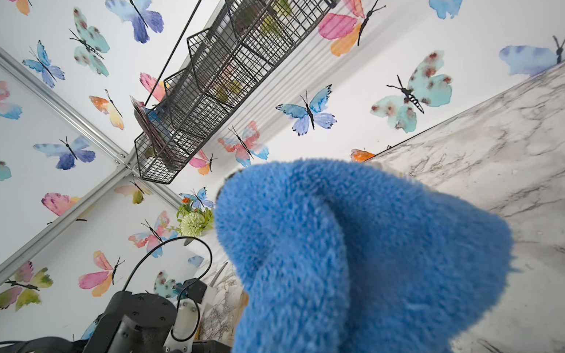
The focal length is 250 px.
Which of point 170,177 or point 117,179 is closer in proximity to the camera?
point 170,177

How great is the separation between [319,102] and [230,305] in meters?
0.461

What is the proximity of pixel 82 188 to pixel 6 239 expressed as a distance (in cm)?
19.6

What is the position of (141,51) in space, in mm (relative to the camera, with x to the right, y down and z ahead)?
(-334, -279, 609)

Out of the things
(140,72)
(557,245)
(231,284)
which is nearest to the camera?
(557,245)

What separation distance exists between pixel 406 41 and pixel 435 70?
71 mm

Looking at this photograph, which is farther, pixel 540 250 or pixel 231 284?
pixel 231 284

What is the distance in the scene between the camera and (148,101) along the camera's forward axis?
0.653 m

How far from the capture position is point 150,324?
0.826 feet

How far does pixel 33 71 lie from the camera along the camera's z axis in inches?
30.27

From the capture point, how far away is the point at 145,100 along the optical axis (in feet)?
2.299

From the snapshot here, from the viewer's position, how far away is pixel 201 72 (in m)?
0.549

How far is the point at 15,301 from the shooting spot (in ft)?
2.025

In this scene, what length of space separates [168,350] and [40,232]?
597 millimetres

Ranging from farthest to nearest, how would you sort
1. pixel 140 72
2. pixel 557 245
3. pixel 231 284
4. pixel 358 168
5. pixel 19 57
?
pixel 19 57 > pixel 140 72 > pixel 231 284 > pixel 557 245 > pixel 358 168

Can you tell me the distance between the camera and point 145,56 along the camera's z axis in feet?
2.020

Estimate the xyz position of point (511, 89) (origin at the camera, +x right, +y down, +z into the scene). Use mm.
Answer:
(360, -127, 369)

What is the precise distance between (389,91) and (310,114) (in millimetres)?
171

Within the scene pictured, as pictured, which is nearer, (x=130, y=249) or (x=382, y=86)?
(x=382, y=86)

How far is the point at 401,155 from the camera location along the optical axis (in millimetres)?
454

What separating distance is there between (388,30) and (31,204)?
964mm

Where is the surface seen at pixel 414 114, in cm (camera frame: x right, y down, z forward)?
(26.1, -11.4, 47.5)

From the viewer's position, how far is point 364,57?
0.457 meters
